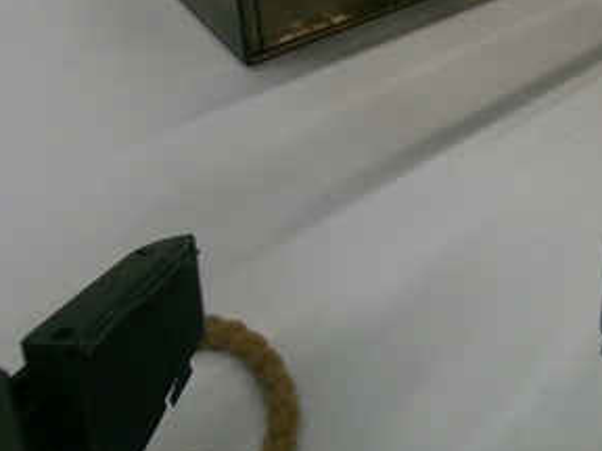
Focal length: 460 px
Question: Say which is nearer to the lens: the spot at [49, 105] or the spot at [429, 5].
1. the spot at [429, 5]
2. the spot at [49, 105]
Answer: 2

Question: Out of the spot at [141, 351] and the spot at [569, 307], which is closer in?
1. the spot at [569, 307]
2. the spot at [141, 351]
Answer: 2

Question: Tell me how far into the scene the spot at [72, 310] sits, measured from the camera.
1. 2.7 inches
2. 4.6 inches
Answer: 1

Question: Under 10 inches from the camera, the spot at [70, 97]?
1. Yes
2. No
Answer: 1

